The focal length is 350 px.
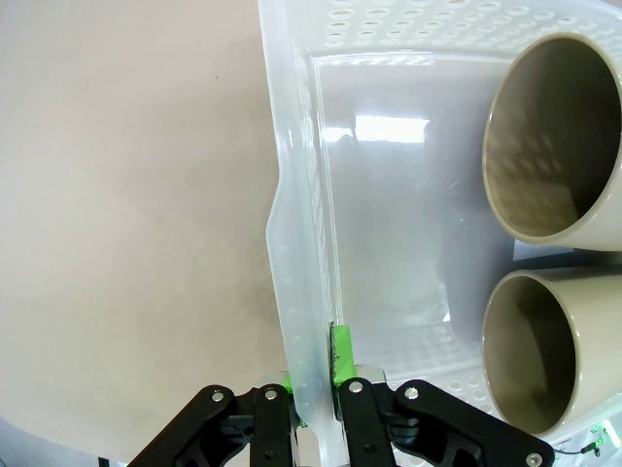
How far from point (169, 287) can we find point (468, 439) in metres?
0.18

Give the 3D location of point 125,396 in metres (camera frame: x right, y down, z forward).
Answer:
(-0.152, 0.131, 0.240)

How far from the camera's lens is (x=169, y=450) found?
0.241 ft

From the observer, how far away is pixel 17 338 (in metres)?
0.23

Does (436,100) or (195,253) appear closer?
(436,100)

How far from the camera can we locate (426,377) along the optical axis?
0.689 feet

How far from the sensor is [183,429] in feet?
0.27

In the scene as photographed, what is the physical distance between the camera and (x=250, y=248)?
0.637ft

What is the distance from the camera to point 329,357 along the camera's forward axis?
12.2 centimetres

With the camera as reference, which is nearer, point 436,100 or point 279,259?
point 279,259

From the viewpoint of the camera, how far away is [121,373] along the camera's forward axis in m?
0.23

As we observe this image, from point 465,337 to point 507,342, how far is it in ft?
0.11

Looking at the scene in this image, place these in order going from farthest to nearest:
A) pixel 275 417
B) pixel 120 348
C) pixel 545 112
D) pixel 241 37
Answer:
pixel 120 348 → pixel 241 37 → pixel 545 112 → pixel 275 417

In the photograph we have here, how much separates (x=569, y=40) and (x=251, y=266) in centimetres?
19.2

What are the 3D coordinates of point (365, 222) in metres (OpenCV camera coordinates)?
(0.029, -0.008, 0.183)

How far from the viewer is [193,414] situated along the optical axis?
3.44 inches

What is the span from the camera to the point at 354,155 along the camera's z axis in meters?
0.17

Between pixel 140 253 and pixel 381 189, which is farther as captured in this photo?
pixel 140 253

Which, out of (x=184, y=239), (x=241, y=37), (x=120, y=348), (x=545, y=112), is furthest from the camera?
(x=120, y=348)

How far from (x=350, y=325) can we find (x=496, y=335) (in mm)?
86

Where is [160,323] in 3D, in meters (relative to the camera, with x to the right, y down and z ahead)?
(-0.099, 0.057, 0.214)

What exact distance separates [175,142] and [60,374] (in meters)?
0.24

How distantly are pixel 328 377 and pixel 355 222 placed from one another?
0.300 feet
